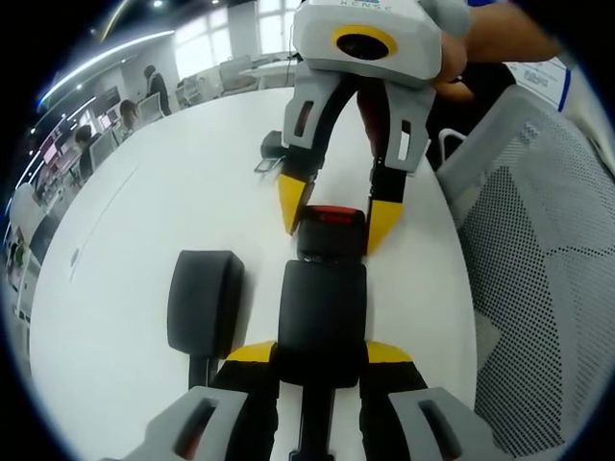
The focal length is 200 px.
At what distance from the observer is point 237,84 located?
6.282ft

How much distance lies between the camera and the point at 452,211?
20.8cm

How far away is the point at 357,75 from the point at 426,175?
16.6 cm

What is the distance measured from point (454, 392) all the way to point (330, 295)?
0.409ft

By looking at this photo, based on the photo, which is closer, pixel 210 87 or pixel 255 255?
pixel 255 255

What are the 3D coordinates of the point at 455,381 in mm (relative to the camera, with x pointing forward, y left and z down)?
(97, -103, 102)

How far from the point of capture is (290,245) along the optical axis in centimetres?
16.5

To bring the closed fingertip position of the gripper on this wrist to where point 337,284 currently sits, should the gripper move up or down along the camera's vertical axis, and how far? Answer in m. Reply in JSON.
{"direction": "up", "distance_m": 0.037}

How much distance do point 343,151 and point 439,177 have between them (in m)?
0.135

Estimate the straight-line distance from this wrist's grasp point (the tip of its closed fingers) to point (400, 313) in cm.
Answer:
6.0

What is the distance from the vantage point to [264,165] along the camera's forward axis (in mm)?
230

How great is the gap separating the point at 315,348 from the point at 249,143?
0.285m

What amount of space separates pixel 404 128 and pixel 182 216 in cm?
22.6

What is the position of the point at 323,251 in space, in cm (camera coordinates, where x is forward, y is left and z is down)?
(13.7, -0.5, 0.5)

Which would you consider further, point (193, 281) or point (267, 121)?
point (267, 121)

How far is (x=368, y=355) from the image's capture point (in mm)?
86

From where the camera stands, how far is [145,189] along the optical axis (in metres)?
0.226

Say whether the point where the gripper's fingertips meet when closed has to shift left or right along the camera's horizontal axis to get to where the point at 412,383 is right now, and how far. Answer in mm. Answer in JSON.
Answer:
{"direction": "right", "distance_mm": 35}

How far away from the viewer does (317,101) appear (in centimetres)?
11.1

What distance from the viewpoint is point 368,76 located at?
0.303 feet

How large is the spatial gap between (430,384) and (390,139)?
0.562ft

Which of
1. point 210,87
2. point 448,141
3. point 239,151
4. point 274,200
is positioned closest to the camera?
point 274,200

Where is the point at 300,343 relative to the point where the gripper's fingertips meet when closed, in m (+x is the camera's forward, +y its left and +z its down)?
(-0.021, 0.011, -0.008)

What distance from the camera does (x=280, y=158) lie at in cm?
23.4

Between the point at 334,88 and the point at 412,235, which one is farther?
the point at 412,235

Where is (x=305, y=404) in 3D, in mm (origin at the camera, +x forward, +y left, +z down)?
(82, 6, 85)

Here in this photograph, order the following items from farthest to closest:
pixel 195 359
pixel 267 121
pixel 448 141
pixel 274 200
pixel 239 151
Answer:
pixel 448 141, pixel 267 121, pixel 239 151, pixel 274 200, pixel 195 359
